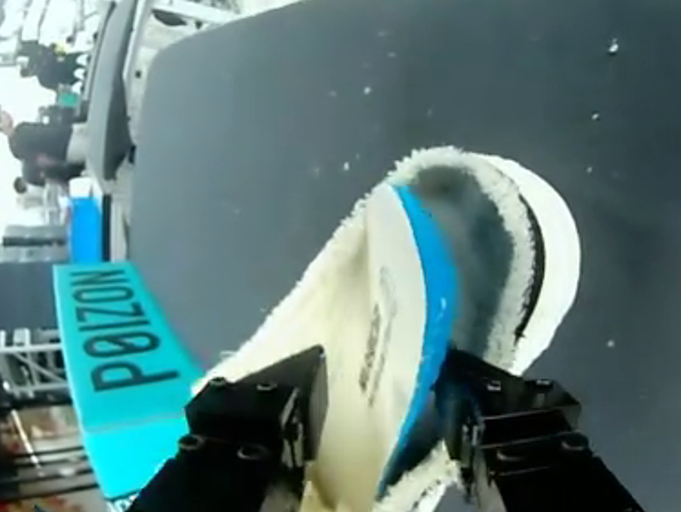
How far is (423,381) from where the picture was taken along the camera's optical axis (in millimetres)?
95

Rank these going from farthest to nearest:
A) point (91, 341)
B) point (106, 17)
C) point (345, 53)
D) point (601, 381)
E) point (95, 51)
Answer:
point (95, 51) → point (106, 17) → point (91, 341) → point (345, 53) → point (601, 381)

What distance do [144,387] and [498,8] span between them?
1.426ft

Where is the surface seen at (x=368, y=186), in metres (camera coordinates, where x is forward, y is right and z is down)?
(0.195, 0.014, -0.035)

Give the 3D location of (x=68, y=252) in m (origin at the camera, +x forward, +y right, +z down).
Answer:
(1.480, -1.286, 0.020)

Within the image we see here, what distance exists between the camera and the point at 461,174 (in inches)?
4.16

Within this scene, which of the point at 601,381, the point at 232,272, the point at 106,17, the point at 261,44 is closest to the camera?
the point at 601,381

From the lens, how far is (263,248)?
276 millimetres

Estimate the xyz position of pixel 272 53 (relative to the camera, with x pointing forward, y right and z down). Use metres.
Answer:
(0.260, -0.055, -0.151)

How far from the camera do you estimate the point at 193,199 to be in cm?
37.5

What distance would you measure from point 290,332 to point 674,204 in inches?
5.63

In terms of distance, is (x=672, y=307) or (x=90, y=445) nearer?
(x=672, y=307)

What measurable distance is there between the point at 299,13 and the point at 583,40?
20.0 centimetres

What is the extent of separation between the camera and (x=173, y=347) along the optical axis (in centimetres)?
43.6

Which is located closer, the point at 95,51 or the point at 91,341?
the point at 91,341

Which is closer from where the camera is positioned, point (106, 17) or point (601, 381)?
point (601, 381)

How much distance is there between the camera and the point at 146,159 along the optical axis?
533 mm

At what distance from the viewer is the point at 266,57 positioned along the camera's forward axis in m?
0.266

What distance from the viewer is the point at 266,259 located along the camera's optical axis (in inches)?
10.78

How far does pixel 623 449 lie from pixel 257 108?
0.308 meters

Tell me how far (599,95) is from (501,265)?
7.9 centimetres

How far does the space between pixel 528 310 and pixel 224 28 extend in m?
0.378

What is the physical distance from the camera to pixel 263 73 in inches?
10.59
